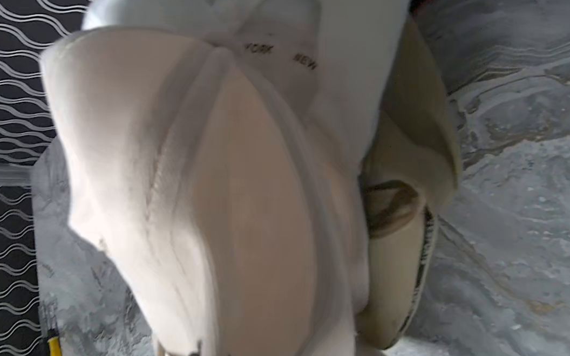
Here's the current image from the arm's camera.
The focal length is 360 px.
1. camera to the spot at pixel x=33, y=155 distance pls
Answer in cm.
74.8
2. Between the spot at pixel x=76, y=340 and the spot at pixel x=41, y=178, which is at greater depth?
spot at pixel x=41, y=178
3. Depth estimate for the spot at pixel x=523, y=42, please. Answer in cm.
23.7
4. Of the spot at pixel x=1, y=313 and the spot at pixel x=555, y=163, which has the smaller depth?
spot at pixel x=555, y=163
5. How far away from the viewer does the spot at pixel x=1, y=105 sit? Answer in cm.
56.6
